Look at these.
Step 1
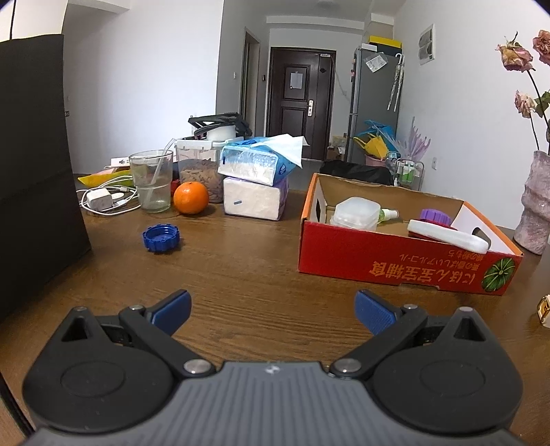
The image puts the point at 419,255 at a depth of 0.265 metres.
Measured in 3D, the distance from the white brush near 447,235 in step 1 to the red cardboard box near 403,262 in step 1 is 0.069 metres.
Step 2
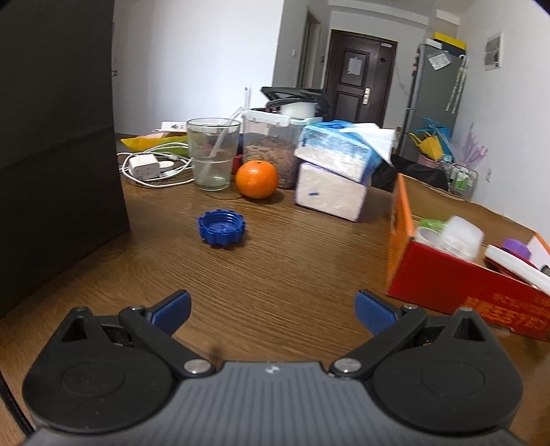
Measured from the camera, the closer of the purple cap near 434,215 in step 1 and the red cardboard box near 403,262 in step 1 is the red cardboard box.
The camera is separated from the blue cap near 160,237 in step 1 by 0.352 metres.
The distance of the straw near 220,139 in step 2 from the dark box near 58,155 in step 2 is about 0.232 metres.
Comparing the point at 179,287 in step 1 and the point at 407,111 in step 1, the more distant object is the point at 407,111 in step 1.
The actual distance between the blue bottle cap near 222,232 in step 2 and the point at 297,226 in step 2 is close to 0.112 metres.
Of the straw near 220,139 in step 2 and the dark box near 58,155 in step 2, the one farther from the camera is the straw.
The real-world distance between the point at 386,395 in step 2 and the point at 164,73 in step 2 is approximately 3.558 metres.
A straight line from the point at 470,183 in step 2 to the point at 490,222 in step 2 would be 1.643 metres long.
